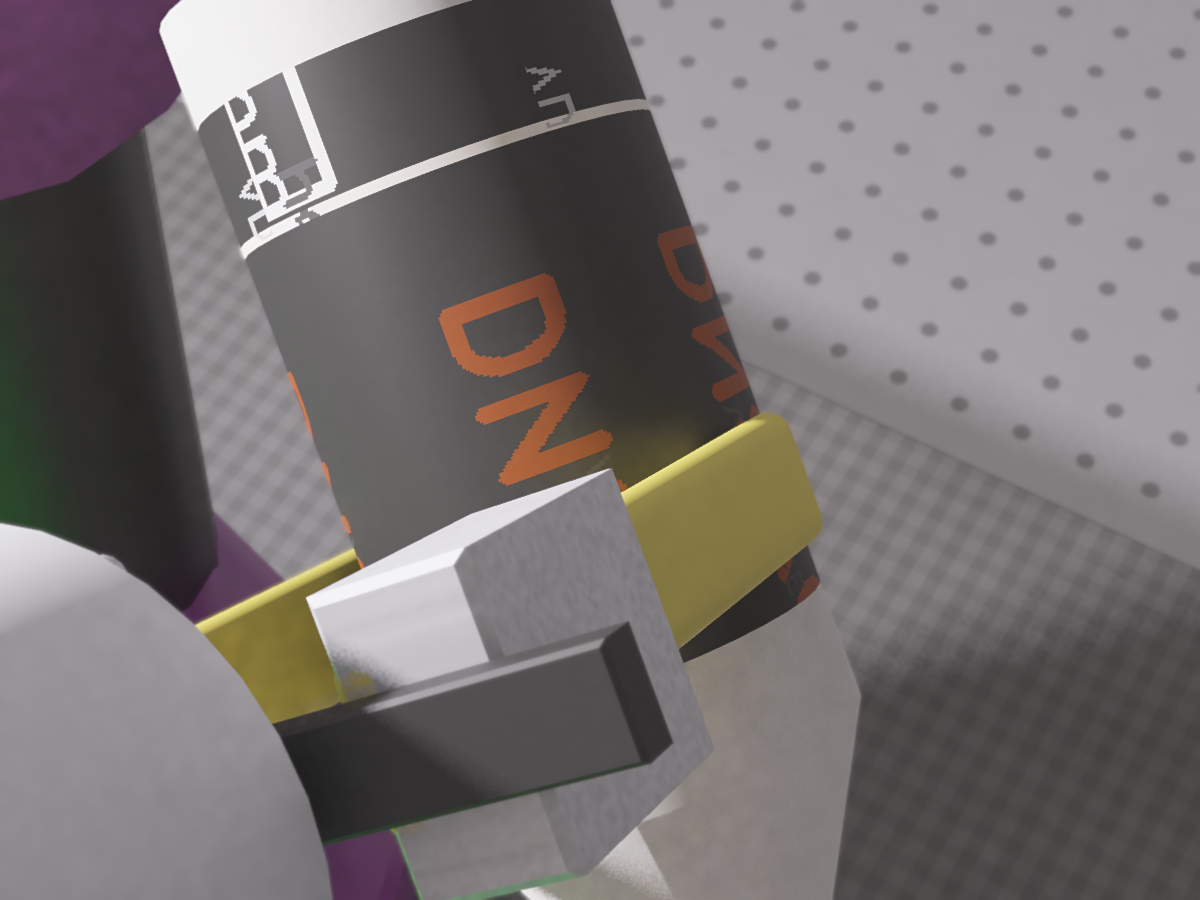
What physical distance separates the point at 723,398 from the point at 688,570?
4.9cm

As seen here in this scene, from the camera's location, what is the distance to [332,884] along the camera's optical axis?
0.632 m

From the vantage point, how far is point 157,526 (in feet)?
1.483

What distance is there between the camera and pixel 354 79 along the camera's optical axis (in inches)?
10.22

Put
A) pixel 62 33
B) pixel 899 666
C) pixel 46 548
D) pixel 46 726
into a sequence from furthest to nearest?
pixel 899 666
pixel 62 33
pixel 46 548
pixel 46 726

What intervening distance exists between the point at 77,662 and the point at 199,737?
11mm

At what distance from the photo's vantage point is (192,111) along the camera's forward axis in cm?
28.2

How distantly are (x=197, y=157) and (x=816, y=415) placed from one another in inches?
11.43

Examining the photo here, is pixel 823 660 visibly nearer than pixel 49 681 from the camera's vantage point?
No

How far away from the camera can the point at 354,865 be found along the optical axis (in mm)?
635

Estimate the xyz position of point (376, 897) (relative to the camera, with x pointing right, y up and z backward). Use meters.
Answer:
(-0.070, -0.141, -0.628)

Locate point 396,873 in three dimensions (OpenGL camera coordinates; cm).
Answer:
(-6.5, -13.4, -63.5)

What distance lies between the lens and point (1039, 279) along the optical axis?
160.6 centimetres

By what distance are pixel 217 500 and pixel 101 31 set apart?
44.0 cm

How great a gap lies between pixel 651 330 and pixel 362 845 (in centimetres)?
40.5

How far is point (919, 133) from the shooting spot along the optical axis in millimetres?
1697

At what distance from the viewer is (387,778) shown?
0.168 meters

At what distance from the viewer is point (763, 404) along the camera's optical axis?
2.501ft

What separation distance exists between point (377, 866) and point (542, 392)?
1.319 feet

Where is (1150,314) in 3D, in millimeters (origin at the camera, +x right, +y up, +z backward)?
(435, 107, -1581)

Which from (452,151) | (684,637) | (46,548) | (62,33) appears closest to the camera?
(46,548)

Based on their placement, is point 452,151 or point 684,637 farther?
point 452,151
